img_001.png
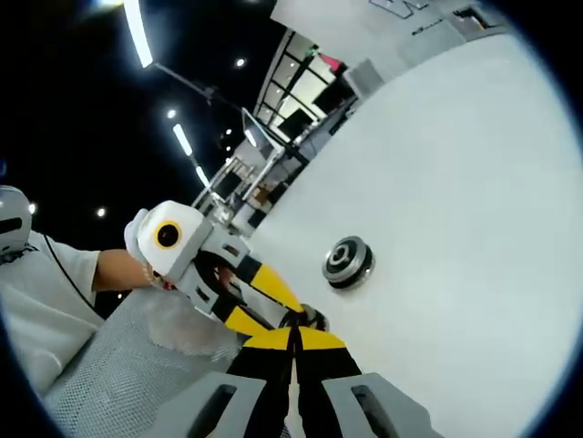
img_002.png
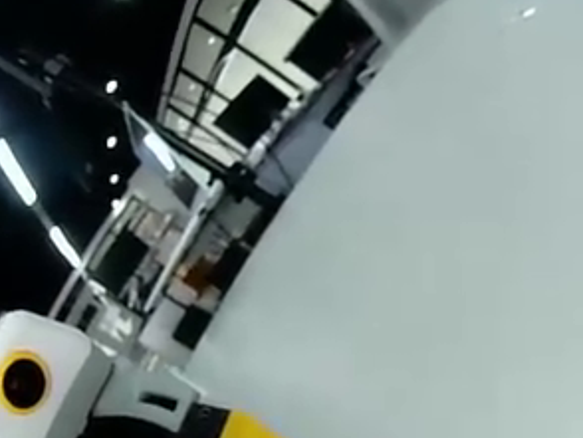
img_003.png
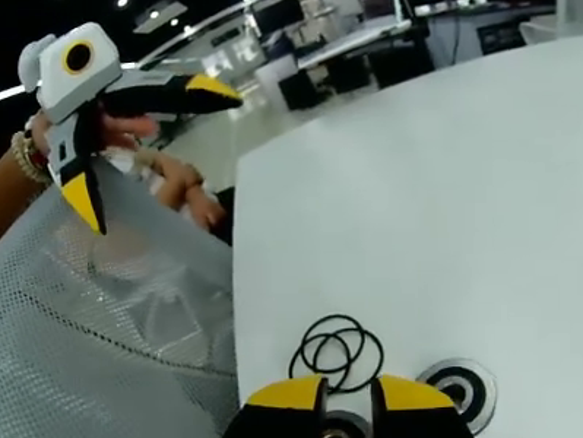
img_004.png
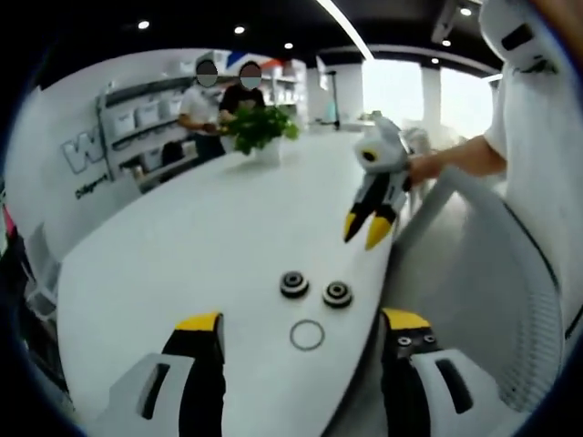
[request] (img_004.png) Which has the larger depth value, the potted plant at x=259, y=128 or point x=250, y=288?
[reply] The potted plant at x=259, y=128 is deeper.
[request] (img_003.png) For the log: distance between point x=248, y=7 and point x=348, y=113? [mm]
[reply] About 5051 millimetres, straight-line.
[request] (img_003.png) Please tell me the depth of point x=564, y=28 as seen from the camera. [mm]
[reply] Roughly 792 millimetres from the viewpoint.
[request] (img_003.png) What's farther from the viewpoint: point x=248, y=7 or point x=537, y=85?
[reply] Point x=248, y=7 is more distant.
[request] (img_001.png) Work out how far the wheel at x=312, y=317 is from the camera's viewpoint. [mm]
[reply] About 132 millimetres.
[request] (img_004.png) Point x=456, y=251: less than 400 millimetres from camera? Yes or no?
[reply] yes
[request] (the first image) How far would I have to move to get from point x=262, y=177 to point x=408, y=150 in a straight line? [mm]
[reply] About 601 millimetres apart.
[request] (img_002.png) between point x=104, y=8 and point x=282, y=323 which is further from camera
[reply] Point x=104, y=8 sits farther back.
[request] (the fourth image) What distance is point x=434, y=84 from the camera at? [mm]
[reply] About 2967 millimetres from the camera.
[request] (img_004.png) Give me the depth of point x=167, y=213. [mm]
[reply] That's 571 millimetres.
